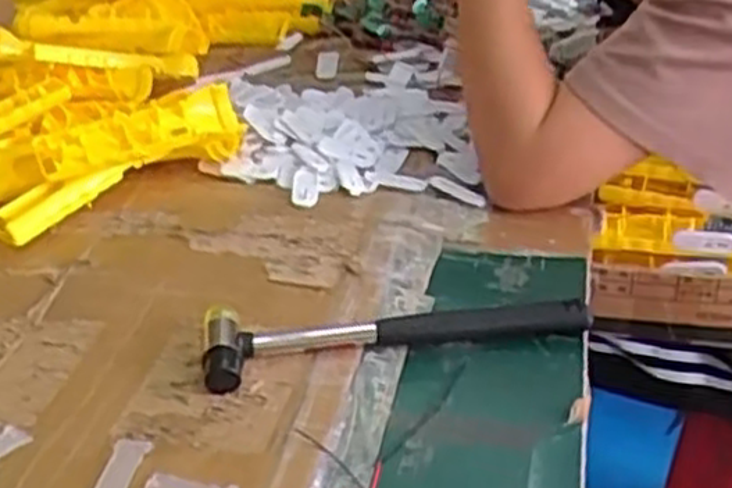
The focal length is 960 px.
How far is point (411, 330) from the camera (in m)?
0.582
